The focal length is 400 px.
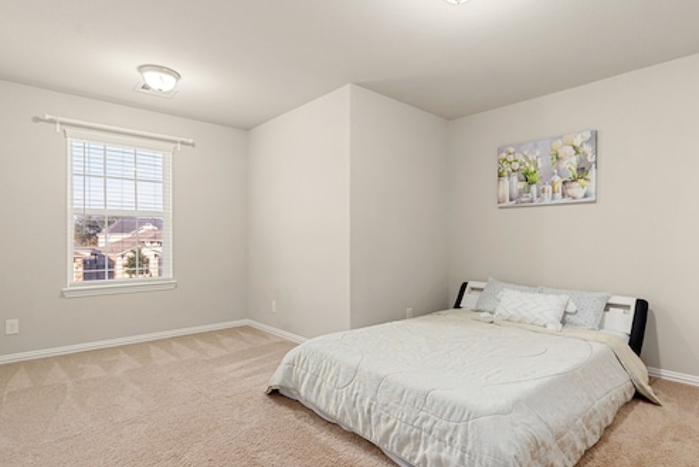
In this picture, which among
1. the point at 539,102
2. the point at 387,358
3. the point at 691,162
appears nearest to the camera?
the point at 387,358

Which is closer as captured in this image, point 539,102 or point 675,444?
point 675,444

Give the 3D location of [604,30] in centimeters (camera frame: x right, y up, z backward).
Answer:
(165, 131, -249)

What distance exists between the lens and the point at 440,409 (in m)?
1.71

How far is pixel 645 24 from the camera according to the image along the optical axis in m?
2.39

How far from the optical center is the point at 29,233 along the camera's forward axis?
388cm

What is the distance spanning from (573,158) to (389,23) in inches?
78.1

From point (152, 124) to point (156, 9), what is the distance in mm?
2198

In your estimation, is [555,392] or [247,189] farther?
[247,189]

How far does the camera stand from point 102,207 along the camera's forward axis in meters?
4.31

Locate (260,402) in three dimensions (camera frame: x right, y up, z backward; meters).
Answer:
(-0.57, -1.11, -2.67)

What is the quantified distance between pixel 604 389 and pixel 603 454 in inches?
15.5

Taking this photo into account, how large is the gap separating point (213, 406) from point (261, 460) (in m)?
0.80

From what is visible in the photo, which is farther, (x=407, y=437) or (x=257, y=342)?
(x=257, y=342)

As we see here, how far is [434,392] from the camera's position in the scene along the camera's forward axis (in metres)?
1.79

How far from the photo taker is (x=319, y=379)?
2377 millimetres

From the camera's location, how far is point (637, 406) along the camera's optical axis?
93.0 inches

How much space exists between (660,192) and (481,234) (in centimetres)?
161

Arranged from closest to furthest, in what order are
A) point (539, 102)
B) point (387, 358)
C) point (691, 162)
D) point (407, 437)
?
1. point (407, 437)
2. point (387, 358)
3. point (691, 162)
4. point (539, 102)

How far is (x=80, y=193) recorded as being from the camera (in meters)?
4.18

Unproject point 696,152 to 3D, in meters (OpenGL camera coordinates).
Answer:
(2.53, 0.59, -2.70)

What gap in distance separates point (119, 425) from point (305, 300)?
6.46 ft

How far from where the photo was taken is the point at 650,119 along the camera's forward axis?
2938 millimetres
